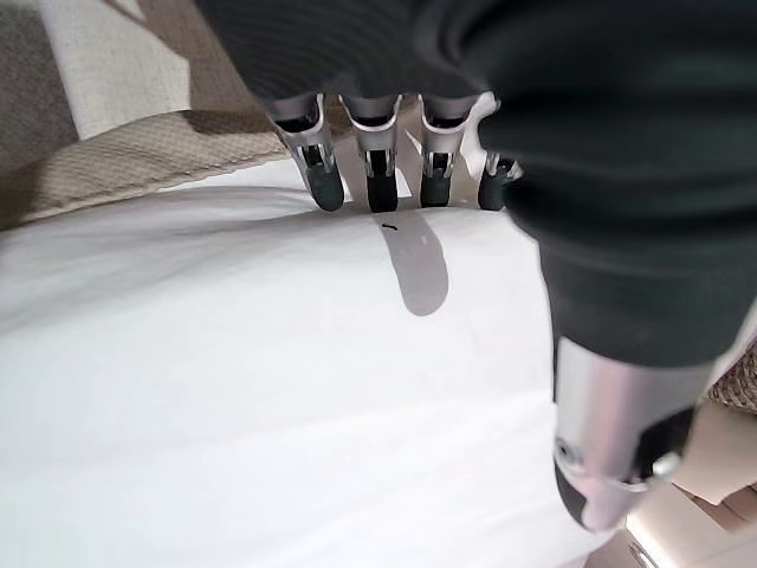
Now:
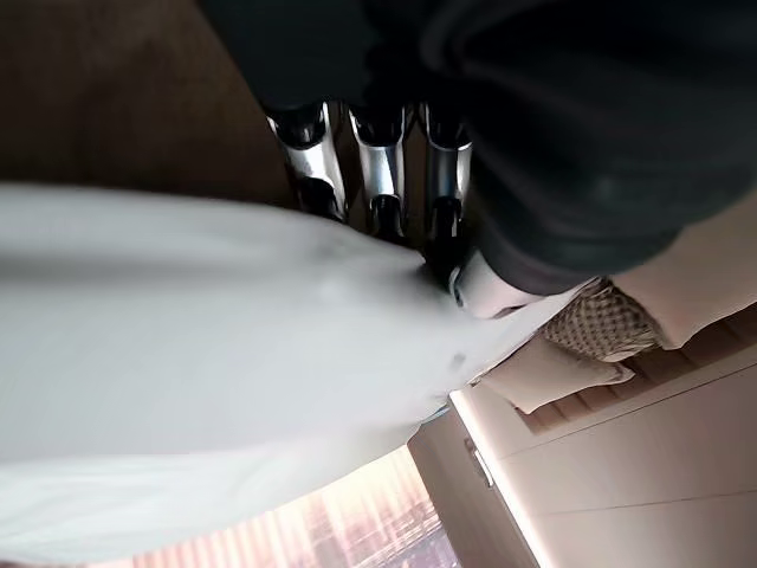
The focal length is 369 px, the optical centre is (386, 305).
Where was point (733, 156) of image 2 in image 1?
on the gripper
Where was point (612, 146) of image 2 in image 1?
on the gripper
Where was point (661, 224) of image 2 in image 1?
on the gripper
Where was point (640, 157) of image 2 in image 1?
on the gripper
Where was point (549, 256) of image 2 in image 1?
on the gripper
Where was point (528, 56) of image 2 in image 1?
on the gripper
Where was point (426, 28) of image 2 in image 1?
on the gripper
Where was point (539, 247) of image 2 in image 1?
on the gripper
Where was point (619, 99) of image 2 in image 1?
on the gripper
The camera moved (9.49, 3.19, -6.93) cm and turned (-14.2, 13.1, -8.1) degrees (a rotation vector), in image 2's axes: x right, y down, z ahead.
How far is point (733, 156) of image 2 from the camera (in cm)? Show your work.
In image 1: it moves with the camera, so can't triangulate
Estimated depth ≈ 7.0 cm
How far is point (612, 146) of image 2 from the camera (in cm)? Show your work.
In image 1: it moves with the camera, so can't triangulate
Estimated depth ≈ 6.8 cm
